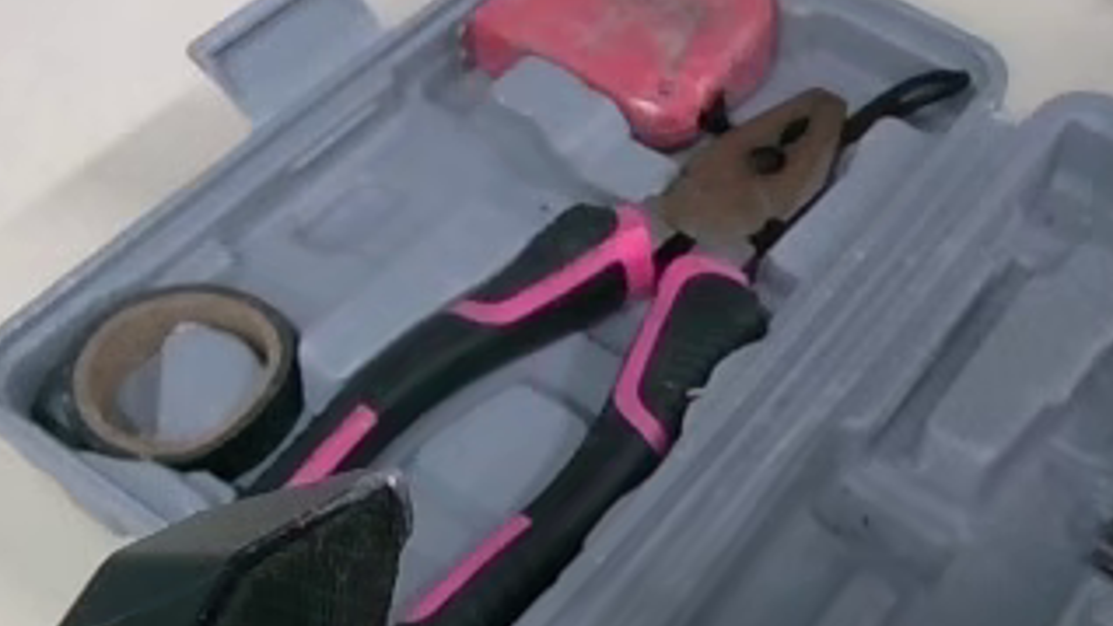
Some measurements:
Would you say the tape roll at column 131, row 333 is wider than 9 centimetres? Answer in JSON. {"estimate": false}
